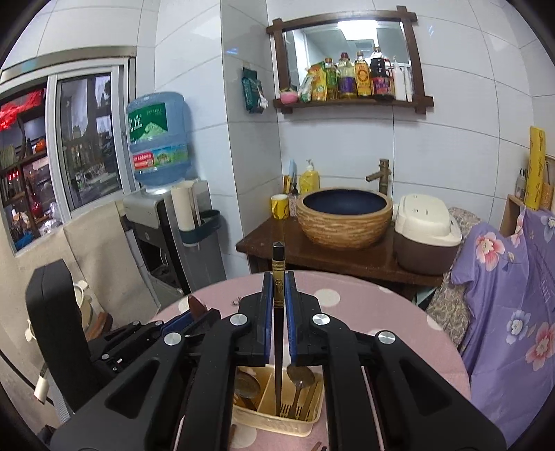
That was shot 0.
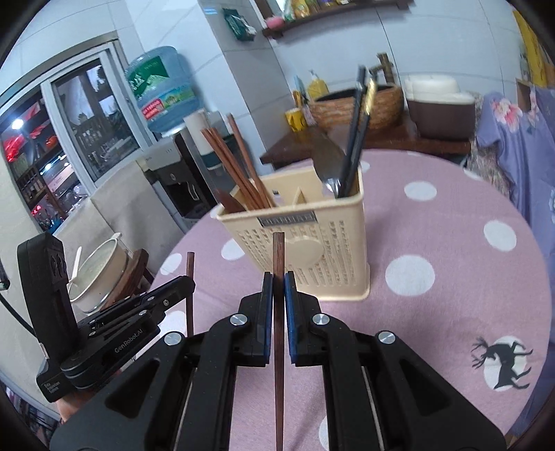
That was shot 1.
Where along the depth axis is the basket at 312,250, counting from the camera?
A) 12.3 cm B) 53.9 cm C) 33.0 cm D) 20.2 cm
D
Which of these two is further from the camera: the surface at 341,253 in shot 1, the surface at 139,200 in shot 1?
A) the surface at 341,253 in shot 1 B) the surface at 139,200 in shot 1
B
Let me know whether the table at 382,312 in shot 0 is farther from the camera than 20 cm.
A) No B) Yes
B
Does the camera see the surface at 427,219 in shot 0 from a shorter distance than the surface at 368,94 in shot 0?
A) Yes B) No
A
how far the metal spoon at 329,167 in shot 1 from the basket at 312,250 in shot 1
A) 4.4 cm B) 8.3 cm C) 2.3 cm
B
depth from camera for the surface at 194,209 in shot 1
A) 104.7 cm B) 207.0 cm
A
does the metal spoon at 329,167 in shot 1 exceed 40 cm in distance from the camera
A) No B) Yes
A
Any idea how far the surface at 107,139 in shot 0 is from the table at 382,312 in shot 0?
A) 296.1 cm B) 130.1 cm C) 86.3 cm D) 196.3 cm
B
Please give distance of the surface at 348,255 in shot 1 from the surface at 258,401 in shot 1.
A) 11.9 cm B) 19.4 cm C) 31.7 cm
B
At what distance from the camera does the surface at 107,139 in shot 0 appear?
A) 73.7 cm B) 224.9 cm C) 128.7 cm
A
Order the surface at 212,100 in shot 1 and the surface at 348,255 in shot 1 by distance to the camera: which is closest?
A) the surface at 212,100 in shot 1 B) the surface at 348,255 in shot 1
B
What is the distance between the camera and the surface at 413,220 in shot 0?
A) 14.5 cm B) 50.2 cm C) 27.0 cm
B
